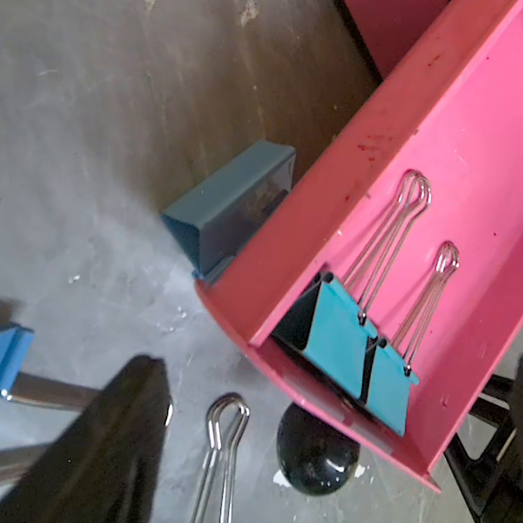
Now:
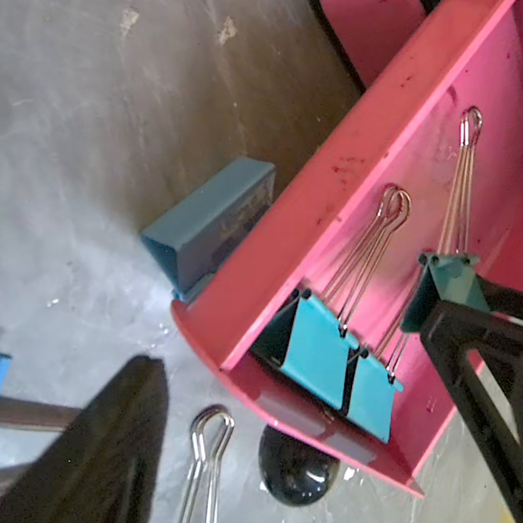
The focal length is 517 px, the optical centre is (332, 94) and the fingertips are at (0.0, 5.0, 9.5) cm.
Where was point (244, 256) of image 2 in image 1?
[268, 236]
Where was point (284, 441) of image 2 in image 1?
[306, 427]
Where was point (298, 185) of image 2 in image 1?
[322, 165]
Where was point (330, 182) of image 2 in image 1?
[357, 160]
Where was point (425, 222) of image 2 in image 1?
[444, 211]
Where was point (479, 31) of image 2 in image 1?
[507, 11]
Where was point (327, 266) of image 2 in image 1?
[349, 251]
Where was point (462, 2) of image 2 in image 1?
out of view
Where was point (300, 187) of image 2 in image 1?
[325, 167]
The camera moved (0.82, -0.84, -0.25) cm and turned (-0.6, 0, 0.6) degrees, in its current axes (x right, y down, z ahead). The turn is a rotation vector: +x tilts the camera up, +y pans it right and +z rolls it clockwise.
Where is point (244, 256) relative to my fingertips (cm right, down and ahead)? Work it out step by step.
Same point in image 1: (268, 236)
Lens distortion: small
Without the rotation = (268, 236) rotated by (0.6, 0, -0.6) degrees = (270, 231)
Shift in x = 270 - 244 = 26 px
Pixels from centre = 270 - 332 = -62 px
Depth = (focal length * move right - pixels from centre * move ahead) / shift = (517 * 0.82 - (-62) * (-0.25)) / 26 = (423.94 - 15.5) / 26 = 408.44 / 26 = 15.7 cm
Right of the camera ~ -2.7 cm
Down from the camera ~ 4.6 cm
From the fingertips = (right, down, depth) - fingertips = (-2.7, 4.6, 15.7) - (0.0, 5.0, 9.5) = (-2.7, -0.4, 6.2) cm
Is that point where the fingertips would close? no
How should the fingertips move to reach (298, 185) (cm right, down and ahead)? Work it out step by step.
Same point in image 1: (322, 165)
Lens distortion: small
Without the rotation = (322, 165) rotated by (0.6, 0, -0.6) degrees = (323, 160)
Shift in x = 323 - 298 = 25 px
Pixels from centre = 323 - 332 = -9 px
Depth = (focal length * move right - pixels from centre * move ahead) / shift = (517 * 0.82 - (-9) * (-0.25)) / 25 = (423.94 - 2.25) / 25 = 421.69 / 25 = 16.9 cm
Right of the camera ~ -1.1 cm
Down from the camera ~ 2.8 cm
From the fingertips = (right, down, depth) - fingertips = (-1.1, 2.8, 16.9) - (0.0, 5.0, 9.5) = (-1.1, -2.2, 7.4) cm
Is that point where the fingertips would close? no
